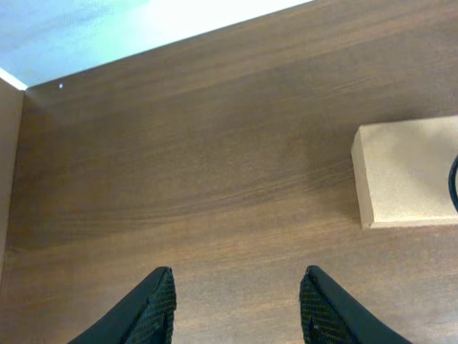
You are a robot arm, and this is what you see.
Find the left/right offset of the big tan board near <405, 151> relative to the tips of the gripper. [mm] It's 215 millimeters to the right.
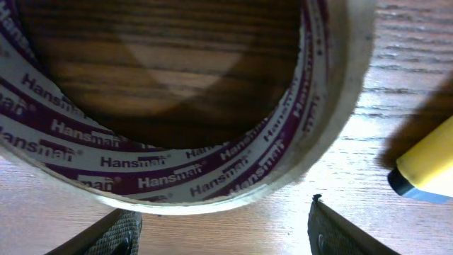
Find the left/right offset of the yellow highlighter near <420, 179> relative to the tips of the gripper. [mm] It's 68 millimeters to the right.
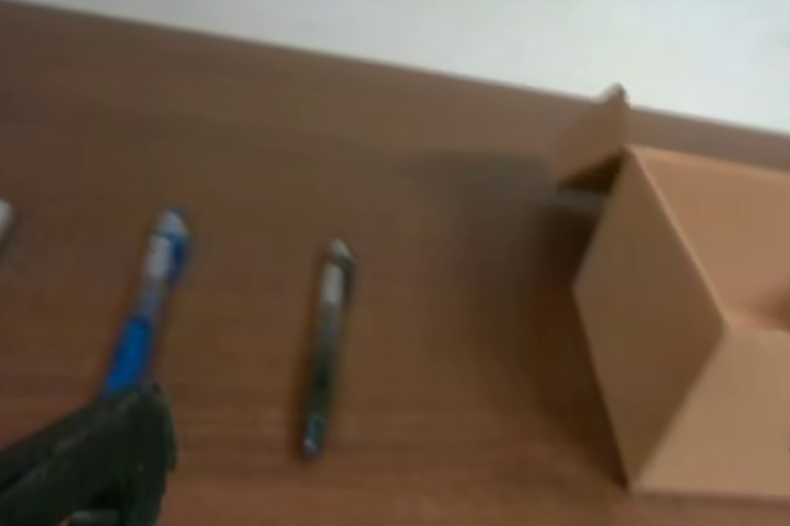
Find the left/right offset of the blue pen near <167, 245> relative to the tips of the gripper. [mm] It's 168 millimeters to the left.
